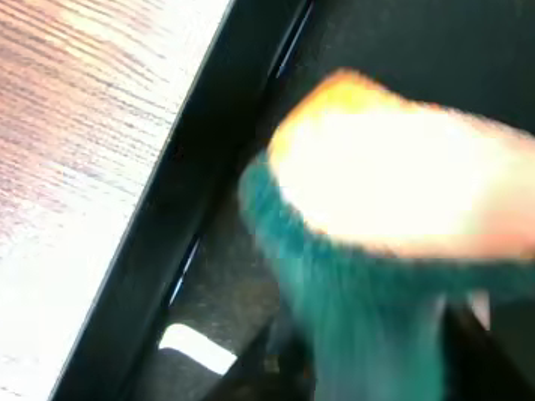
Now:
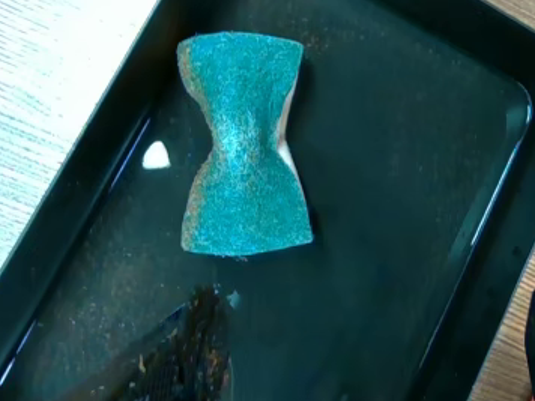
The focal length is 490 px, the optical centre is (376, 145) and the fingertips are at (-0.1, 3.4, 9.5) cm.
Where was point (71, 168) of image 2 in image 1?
[168, 167]
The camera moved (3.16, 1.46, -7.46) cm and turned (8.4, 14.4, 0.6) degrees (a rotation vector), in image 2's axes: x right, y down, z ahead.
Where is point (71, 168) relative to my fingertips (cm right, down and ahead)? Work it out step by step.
Same point in image 1: (168, 167)
Lens distortion: small
Corrected for the turn = (168, 167) rotated by (-8.4, -14.4, -0.6) degrees = (-4, 253)
Shift in y = 253 − 168 = 85 px
Pixels from centre = 253 − 145 = 108 px
Depth = (focal length × move down − pixels from centre × move ahead) / shift = (490 × 1.46 − 108 × (-7.46)) / 85 = (715.4 − (-805.68)) / 85 = 1521.08 / 85 = 17.9 cm
Right of the camera ≈ -11.3 cm
Down from the camera ≈ 0.9 cm
Offset = (right, down, depth) − fingertips = (-11.3, 0.9, 17.9) − (-0.1, 3.4, 9.5) = (-11.2, -2.5, 8.4) cm
Would closing now pinch that exact spot? no
